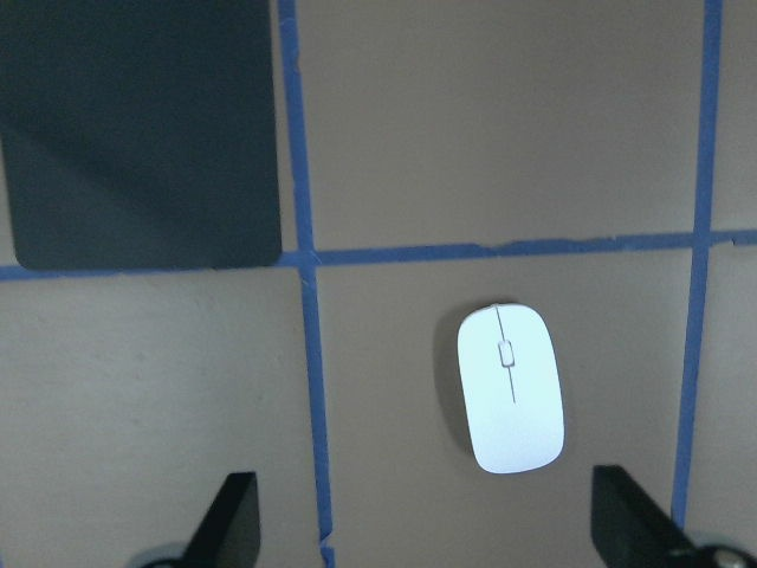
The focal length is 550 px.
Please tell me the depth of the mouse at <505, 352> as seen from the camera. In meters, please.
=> 0.324 m.
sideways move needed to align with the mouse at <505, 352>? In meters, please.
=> 0.061 m right.
